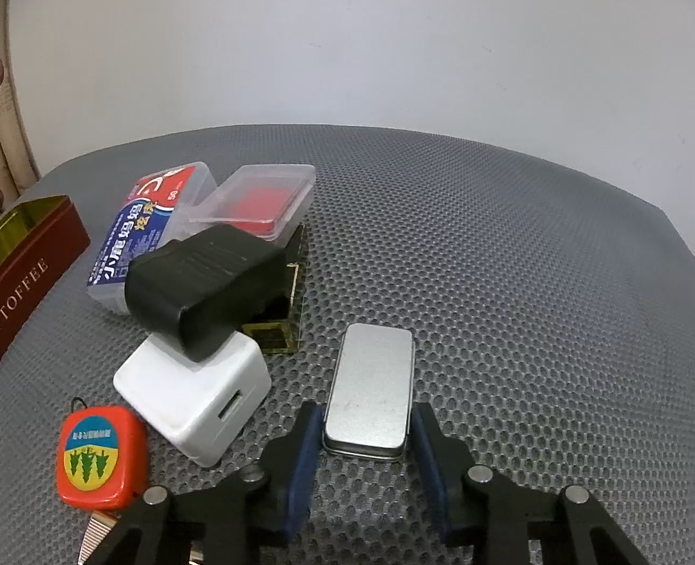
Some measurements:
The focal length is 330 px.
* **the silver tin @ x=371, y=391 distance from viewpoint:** 0.125 m.
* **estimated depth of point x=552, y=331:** 0.152 m.
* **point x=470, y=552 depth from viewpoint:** 0.080 m.
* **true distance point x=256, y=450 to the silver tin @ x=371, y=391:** 0.054 m.
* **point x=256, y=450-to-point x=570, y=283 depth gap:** 0.060 m.
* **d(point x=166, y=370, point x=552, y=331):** 0.185 m.
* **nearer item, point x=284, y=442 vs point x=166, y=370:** Point x=284, y=442.
